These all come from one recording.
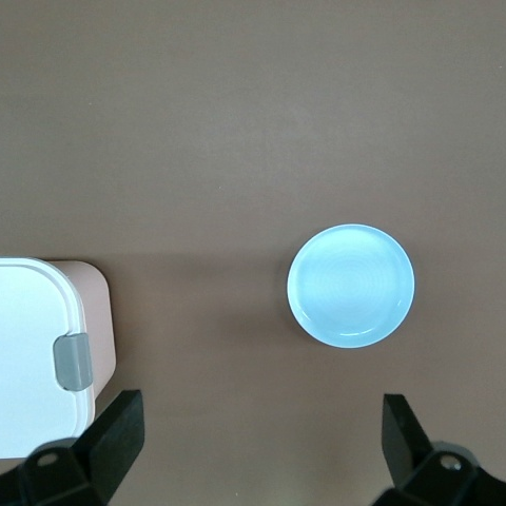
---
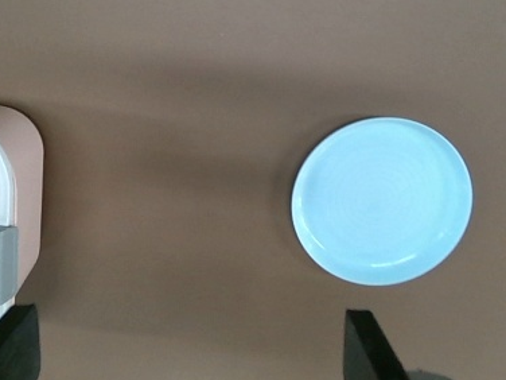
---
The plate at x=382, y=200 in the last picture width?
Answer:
approx. 186 mm
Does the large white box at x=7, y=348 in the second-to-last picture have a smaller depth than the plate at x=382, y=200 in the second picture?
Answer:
yep
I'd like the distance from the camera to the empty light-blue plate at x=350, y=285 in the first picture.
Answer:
approx. 602 mm
